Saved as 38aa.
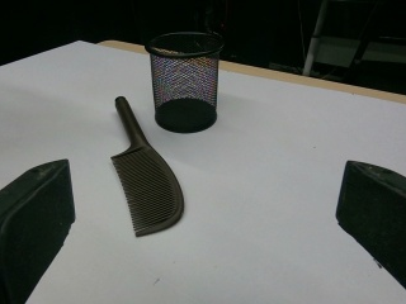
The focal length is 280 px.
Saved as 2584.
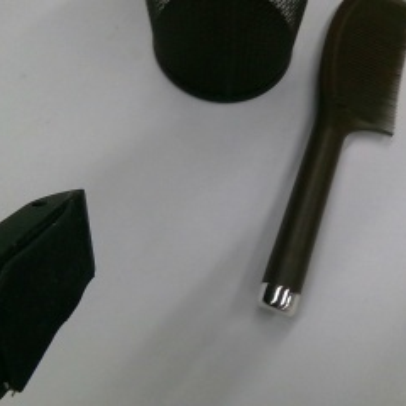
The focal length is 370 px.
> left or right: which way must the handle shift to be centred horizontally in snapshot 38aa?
right
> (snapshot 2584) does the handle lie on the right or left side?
right
